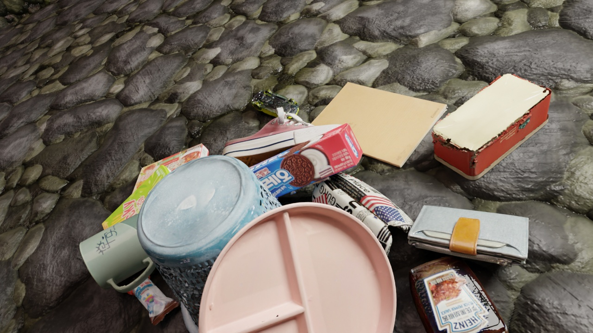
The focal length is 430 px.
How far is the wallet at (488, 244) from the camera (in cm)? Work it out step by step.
Opposite edges: (410, 229), (528, 245)
Actual size ≈ 14.7 cm
Apparent size = √((528 - 410)² + (245 - 229)²) = 119 px
Depth = focal length × actual size / apparent size = 430 × 14.7 / 119 = 53.1 cm
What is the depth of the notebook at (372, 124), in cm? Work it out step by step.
Opposite edges: (312, 124), (446, 105)
Actual size ≈ 24.2 cm
Apparent size = √((446 - 312)² + (124 - 105)²) = 135 px
Depth = focal length × actual size / apparent size = 430 × 24.2 / 135 = 77.1 cm
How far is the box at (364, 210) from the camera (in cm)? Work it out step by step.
Opposite edges: (329, 177), (407, 232)
Actual size ≈ 13.8 cm
Apparent size = √((407 - 329)² + (232 - 177)²) = 95 px
Depth = focal length × actual size / apparent size = 430 × 13.8 / 95 = 62.5 cm
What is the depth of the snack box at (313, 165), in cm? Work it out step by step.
Opposite edges: (262, 183), (357, 140)
Actual size ≈ 16.1 cm
Apparent size = √((357 - 262)² + (183 - 140)²) = 104 px
Depth = focal length × actual size / apparent size = 430 × 16.1 / 104 = 66.6 cm
